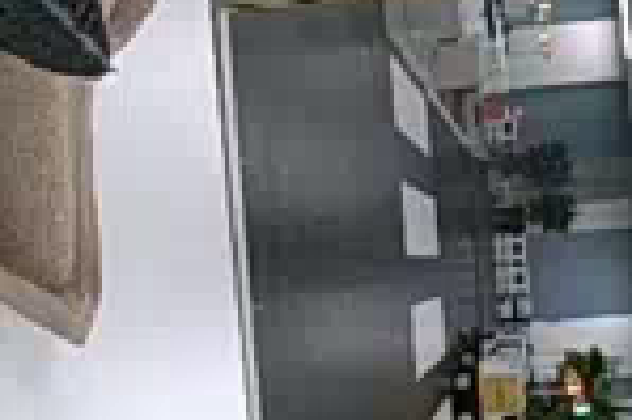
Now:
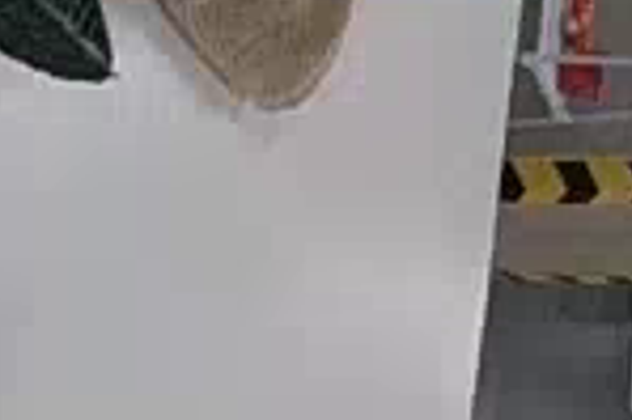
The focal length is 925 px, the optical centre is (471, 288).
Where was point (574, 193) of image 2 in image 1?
out of view
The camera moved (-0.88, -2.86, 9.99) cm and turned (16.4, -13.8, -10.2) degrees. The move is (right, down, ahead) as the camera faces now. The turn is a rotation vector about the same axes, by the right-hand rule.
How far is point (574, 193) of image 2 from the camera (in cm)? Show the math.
Same point in image 1: out of view, so can't triangulate
Depth ≈ 229.4 cm
